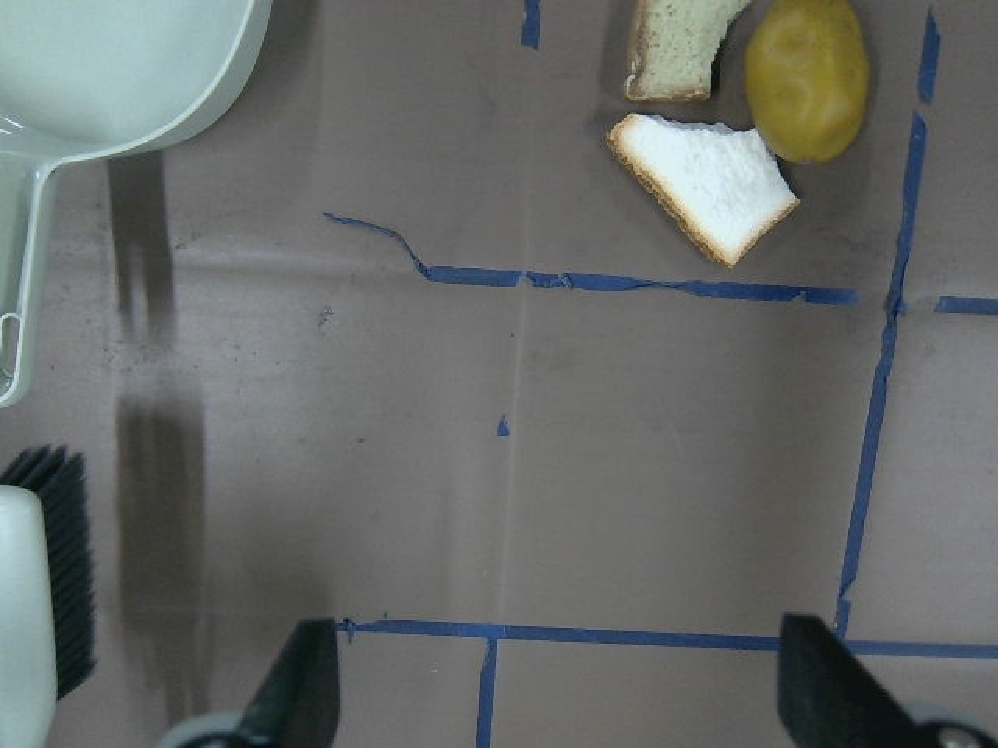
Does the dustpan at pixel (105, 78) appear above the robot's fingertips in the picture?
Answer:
yes
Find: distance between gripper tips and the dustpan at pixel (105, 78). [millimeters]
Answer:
427
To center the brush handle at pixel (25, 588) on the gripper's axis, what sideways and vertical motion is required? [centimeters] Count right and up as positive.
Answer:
(-21.2, -4.8)
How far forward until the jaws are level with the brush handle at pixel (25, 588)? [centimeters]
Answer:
13.7
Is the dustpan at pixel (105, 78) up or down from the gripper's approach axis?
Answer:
up
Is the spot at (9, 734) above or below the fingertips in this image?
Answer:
below
